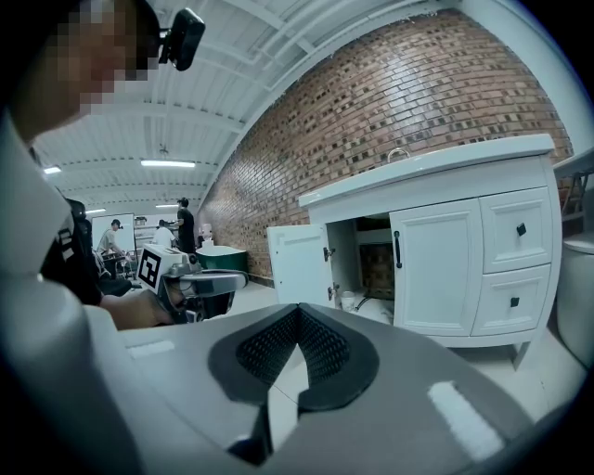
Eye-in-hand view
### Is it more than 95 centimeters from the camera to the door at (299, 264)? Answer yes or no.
No

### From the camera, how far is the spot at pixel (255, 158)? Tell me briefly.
Close to 174.1 centimeters.

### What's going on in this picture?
A fisheye view over a gripper's black jaws shows a person with a head-mounted device at the left, a white bathroom vanity against a brick wall, and other people working in the background.

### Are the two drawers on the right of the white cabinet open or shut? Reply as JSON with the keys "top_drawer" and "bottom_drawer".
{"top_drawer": "shut", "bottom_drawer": "shut"}

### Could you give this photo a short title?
White vanity by a brick wall

